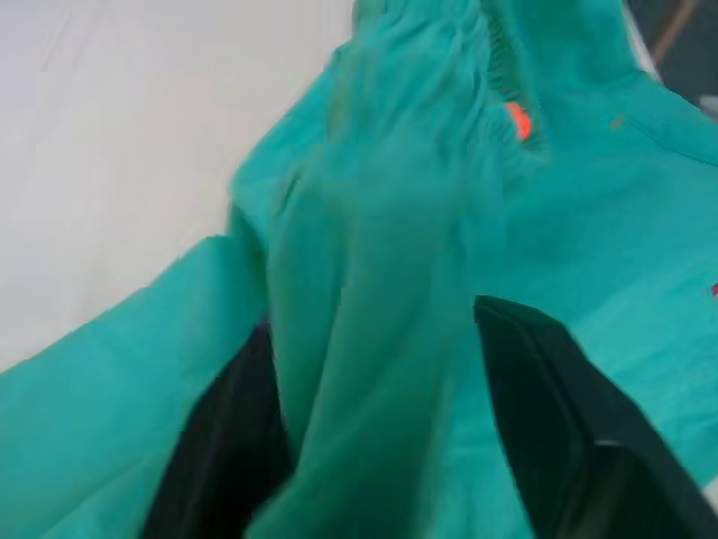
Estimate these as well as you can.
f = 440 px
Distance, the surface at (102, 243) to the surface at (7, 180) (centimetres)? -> Looks like 8.3 centimetres.
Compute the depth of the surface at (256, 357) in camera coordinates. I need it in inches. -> It's 2.7 inches away.
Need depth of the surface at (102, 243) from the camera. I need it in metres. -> It's 0.224 metres away.
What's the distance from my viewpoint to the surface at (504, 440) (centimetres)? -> It's 7.9 centimetres away.
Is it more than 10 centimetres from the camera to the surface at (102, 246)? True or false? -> true
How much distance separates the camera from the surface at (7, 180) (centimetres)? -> Estimated at 24.9 centimetres.
